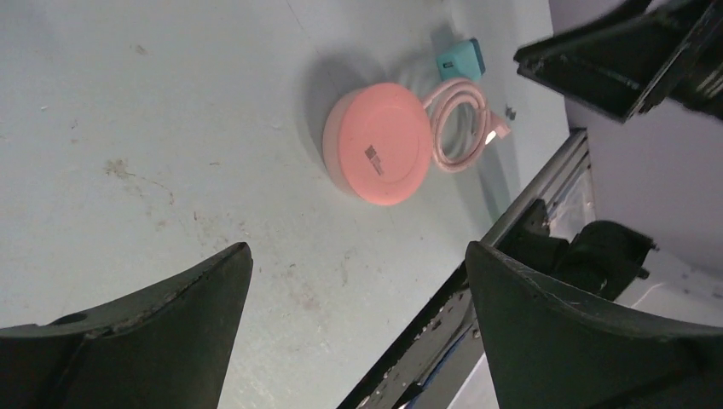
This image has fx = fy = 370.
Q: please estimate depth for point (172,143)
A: approximately 23 cm
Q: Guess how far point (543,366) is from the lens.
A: approximately 8 cm
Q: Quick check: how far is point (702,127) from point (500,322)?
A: approximately 67 cm
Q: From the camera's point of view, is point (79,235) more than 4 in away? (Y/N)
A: Y
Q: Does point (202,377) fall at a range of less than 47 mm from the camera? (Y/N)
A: N
